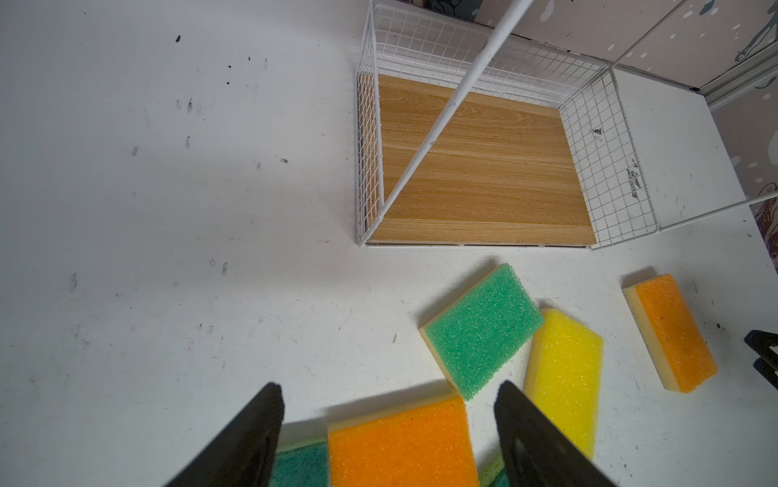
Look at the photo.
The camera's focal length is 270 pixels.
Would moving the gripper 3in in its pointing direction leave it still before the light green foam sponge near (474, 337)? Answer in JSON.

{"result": true}

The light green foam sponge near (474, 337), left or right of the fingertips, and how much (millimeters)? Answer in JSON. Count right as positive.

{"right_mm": 83}

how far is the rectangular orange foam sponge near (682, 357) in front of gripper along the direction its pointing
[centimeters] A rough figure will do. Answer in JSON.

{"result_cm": 16}

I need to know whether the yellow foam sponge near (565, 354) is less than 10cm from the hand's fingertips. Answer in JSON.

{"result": false}

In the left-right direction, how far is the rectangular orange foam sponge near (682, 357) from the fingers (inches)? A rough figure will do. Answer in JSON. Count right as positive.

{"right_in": 14}

